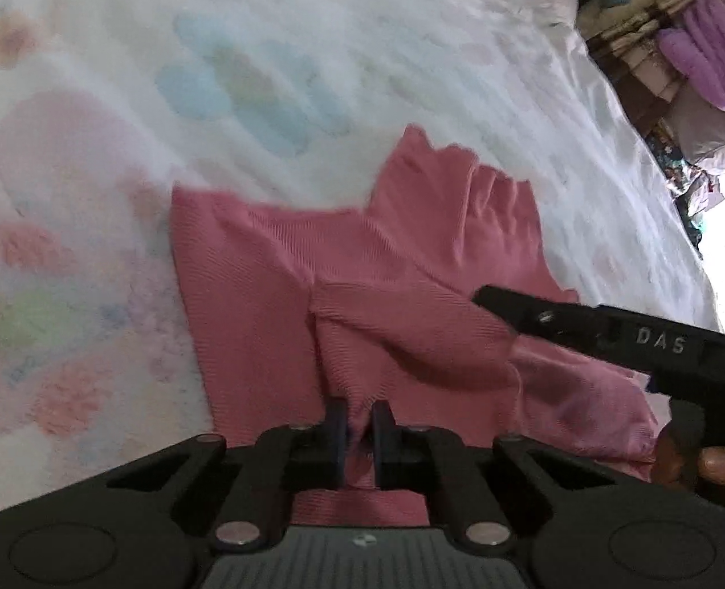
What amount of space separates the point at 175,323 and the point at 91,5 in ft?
0.919

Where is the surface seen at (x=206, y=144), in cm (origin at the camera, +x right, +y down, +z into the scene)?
(-9.1, -8.9, 22.8)

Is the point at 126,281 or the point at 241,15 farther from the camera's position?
the point at 241,15

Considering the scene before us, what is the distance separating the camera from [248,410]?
15.7 centimetres

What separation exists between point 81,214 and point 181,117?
0.340 feet

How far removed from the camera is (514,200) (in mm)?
348

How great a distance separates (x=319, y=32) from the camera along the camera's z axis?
1.166ft

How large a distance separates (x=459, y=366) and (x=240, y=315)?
0.319 ft

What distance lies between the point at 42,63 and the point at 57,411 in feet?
0.706

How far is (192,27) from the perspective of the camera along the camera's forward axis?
26.6 cm

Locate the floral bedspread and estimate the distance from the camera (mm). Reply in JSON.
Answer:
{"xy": [248, 42], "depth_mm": 292}

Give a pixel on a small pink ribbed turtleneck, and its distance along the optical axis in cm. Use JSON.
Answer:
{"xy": [271, 270], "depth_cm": 18.9}

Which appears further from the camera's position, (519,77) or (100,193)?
(519,77)

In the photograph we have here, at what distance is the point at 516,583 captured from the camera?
0.047 meters

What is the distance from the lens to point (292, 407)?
16.6 cm

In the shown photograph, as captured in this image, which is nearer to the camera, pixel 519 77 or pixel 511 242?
pixel 511 242

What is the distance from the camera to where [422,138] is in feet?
1.051

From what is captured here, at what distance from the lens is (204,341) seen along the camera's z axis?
16.1 cm

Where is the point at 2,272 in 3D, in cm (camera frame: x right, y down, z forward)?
(-14.2, -1.0, 12.3)
